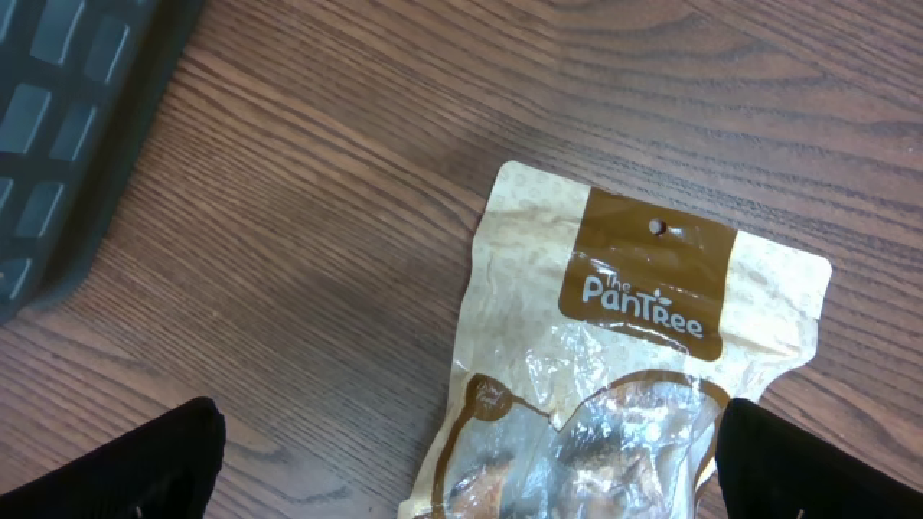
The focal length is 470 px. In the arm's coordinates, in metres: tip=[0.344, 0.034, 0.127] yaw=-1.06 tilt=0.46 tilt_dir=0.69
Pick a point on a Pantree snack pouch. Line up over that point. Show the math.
Pantree snack pouch: at (639, 316)
Where the gripper would land: (483, 333)
Gap right in the image: about 0.067 m
Gap up in the image: about 0.011 m
Image right, in the arm's axes = (cos(yaw), sin(yaw)) = (cos(-1.06), sin(-1.06)) = (0.489, -0.872)
Image up, in the arm's axes = (-sin(yaw), cos(yaw)) = (0.872, 0.489)
Move = gap right * image right + gap up * image up = 0.067 * (0.489, -0.872) + 0.011 * (0.872, 0.489) = (0.042, -0.053) m
New position = tip + move = (0.344, 0.034) + (0.042, -0.053) = (0.386, -0.019) m
Length of the move = sqrt(0.042^2 + (-0.053)^2) = 0.068 m
Lined up to begin with (within 0.02 m)? 0.068 >= 0.02, so no
